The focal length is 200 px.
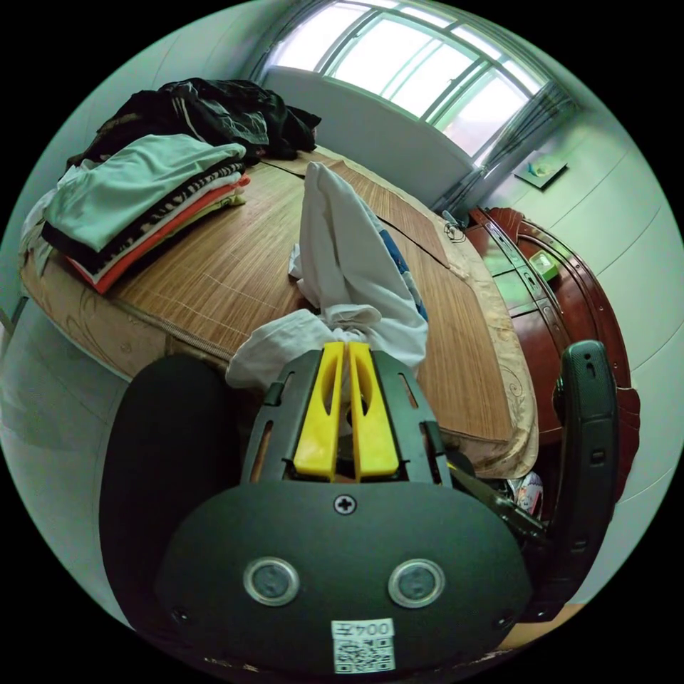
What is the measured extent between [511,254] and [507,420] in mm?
1897

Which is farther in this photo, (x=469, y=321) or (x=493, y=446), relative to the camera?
(x=469, y=321)

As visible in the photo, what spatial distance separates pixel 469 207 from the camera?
2.782m

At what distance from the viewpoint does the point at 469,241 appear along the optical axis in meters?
2.158

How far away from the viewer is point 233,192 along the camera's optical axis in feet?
1.772

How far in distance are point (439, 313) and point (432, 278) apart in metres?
0.293

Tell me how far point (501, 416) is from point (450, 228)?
2.403 m

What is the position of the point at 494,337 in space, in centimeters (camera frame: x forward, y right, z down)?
(121.2, 106.6, -7.5)

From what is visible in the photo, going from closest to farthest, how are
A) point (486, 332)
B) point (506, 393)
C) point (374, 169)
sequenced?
point (506, 393)
point (486, 332)
point (374, 169)

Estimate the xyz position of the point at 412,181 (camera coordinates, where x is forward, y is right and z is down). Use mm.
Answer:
(2638, 1140, -2872)

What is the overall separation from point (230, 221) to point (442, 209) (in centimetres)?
377.0

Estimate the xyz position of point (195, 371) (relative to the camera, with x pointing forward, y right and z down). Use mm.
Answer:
(324, -295, 46)

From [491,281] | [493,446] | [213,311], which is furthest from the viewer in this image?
[491,281]

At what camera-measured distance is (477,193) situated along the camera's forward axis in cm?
255.6

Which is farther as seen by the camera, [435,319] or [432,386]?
[435,319]

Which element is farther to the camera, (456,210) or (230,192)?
(456,210)

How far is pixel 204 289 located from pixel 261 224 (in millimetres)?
371

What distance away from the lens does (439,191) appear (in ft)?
8.882

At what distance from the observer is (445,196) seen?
277.2 cm

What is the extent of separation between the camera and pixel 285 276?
57.1 cm

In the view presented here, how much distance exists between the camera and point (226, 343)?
399 mm

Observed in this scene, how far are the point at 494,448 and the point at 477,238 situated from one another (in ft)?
8.517

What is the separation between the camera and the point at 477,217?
7.538 ft
